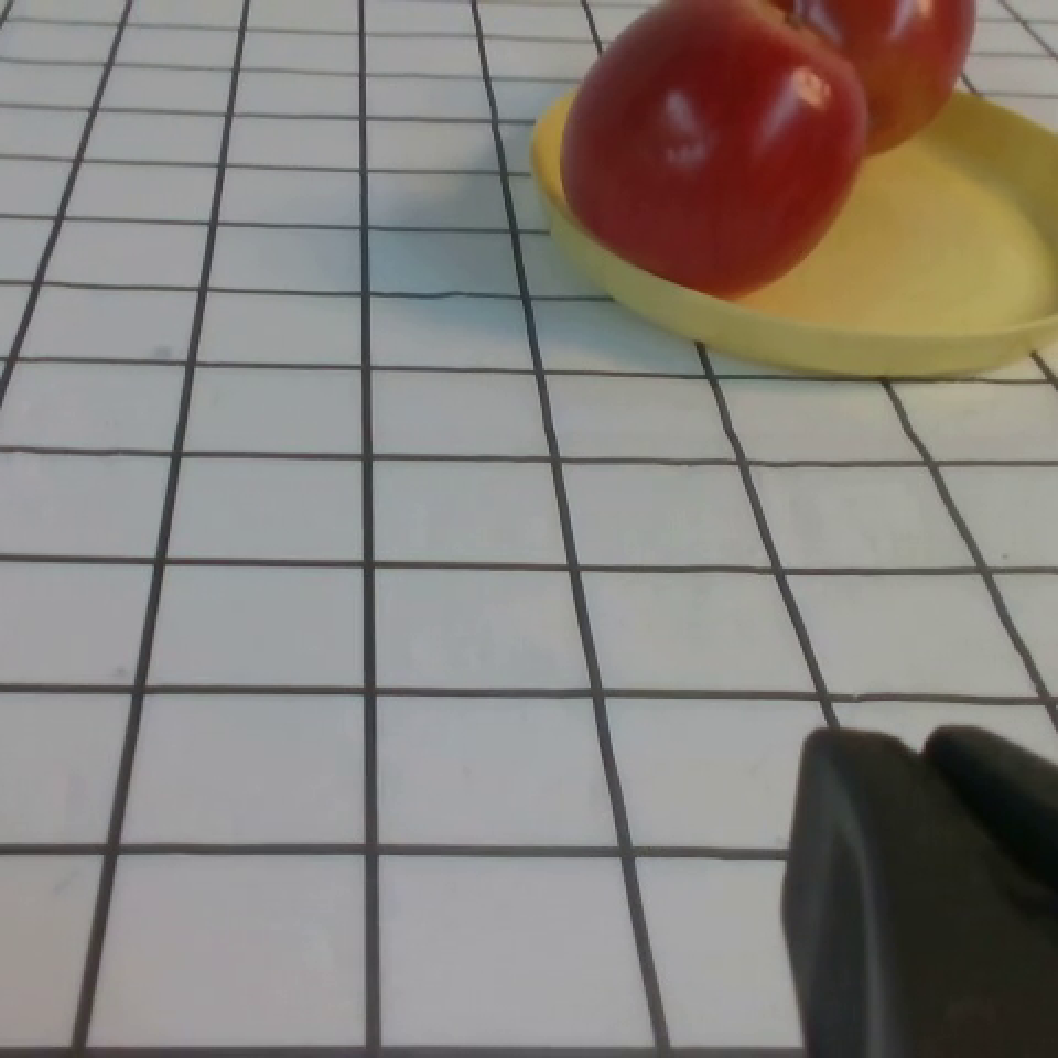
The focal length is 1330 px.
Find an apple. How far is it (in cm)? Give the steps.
Pixel: (717, 122)
Edge pixels: (598, 62), (829, 223)
Apparent size = sqrt((829 - 598)^2 + (223 - 62)^2) = 282 px
Actual size: about 7.6 cm
Distance from the camera = focal length * actual size / apparent size = 1330 * 7.6 / 282 = 35.8 cm
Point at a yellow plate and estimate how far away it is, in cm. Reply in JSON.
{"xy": [966, 252], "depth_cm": 41.3}
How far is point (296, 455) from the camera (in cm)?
34.3
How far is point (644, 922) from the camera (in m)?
0.243
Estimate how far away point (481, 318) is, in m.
0.389
